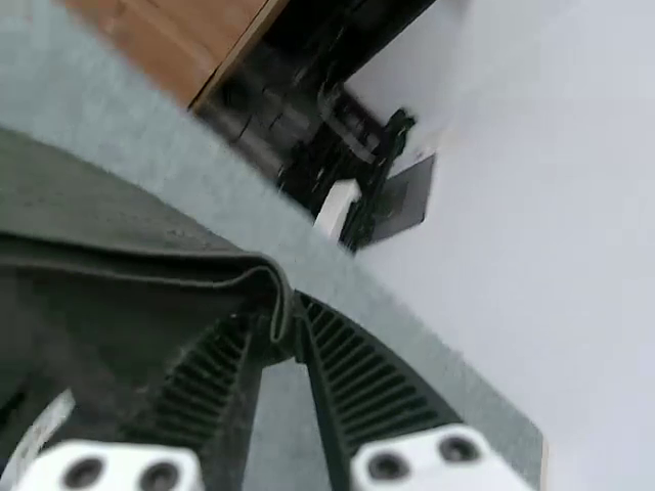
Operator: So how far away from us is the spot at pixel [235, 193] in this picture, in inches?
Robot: approximately 15.2 in
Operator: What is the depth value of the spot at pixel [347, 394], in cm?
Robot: approximately 9.4 cm
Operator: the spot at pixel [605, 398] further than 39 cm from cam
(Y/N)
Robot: Y
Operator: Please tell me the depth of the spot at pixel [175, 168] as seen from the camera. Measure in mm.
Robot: approximately 359 mm
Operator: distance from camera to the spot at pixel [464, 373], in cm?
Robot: approximately 49.0 cm
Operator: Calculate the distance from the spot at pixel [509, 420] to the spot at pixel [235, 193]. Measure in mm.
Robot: approximately 383 mm
